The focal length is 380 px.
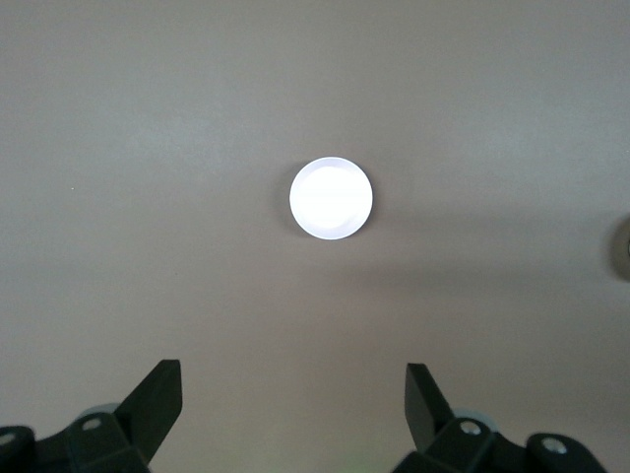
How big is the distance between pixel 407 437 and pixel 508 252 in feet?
1.178

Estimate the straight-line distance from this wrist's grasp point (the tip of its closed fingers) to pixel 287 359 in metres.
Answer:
0.492

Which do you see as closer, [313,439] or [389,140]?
[389,140]

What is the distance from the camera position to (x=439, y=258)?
0.609 meters

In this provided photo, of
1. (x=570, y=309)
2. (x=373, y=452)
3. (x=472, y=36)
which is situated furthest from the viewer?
(x=373, y=452)

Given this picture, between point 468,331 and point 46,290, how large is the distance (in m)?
0.693

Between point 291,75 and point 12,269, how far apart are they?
541 millimetres

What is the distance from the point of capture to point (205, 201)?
1.945ft

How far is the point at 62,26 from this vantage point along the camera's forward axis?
0.550 metres

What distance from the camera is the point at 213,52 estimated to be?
0.557 meters

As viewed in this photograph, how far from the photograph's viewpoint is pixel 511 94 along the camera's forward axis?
0.568m

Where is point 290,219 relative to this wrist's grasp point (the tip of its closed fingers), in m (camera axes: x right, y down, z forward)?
(-0.032, -0.096, 0.434)

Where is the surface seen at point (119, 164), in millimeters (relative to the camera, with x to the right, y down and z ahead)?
(-305, -118, 582)

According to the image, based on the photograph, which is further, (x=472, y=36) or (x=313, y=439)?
(x=313, y=439)

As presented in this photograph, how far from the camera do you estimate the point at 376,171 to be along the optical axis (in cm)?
58.7

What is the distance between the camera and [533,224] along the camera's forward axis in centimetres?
60.0

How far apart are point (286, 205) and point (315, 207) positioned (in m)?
0.045

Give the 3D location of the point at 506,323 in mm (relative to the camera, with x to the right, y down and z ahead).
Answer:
(311, 137, 626)

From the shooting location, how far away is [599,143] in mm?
580

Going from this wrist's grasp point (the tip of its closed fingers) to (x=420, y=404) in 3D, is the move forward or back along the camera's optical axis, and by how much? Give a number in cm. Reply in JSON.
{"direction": "back", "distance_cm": 3.7}

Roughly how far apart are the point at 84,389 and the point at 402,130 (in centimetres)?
67.6

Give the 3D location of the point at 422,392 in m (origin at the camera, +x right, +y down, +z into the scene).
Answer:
(0.035, 0.050, 0.126)

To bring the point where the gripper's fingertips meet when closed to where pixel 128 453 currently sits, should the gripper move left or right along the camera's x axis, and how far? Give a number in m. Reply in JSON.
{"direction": "left", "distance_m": 0.033}

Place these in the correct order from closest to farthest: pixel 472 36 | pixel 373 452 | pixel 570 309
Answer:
pixel 472 36, pixel 570 309, pixel 373 452

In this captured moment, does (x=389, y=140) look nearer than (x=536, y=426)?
Yes

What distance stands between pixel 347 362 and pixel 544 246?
36.9cm

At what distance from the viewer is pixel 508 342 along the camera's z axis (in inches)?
24.88
